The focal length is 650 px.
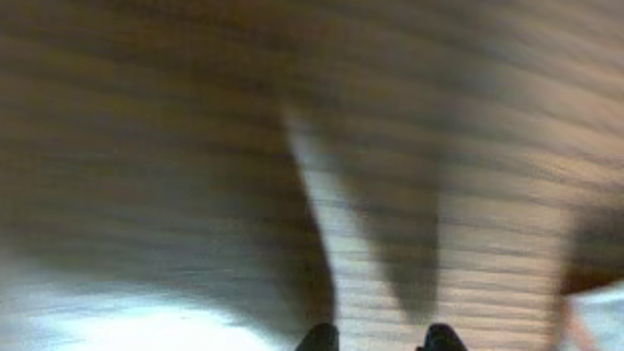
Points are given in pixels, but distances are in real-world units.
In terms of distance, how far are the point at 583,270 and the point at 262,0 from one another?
6.9 centimetres

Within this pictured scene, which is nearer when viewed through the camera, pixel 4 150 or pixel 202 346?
pixel 4 150

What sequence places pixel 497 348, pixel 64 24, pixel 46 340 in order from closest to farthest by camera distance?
pixel 64 24 → pixel 46 340 → pixel 497 348

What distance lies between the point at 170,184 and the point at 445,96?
3.5cm

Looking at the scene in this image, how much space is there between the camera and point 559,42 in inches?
3.10

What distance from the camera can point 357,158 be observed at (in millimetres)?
82

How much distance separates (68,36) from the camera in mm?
67

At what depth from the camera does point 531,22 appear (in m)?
0.076

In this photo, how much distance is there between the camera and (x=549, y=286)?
103 mm

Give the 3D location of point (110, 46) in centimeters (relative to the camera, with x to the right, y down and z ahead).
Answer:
(-2.1, -1.3, 6.8)

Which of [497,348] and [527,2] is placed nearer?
[527,2]

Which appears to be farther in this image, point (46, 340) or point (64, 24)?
point (46, 340)

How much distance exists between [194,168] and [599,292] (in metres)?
0.067

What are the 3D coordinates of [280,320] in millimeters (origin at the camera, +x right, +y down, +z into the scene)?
(-4, 20, 94)

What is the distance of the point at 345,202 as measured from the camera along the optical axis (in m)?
0.085

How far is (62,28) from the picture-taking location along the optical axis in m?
0.066

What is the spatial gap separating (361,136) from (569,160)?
3.2 cm

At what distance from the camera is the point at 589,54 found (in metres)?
0.081

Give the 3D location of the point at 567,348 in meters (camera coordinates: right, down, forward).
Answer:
(0.040, 0.027, 0.101)

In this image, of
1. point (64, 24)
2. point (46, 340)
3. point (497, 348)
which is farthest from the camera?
point (497, 348)

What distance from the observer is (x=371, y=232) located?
0.089 meters

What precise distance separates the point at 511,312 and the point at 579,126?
0.111 feet
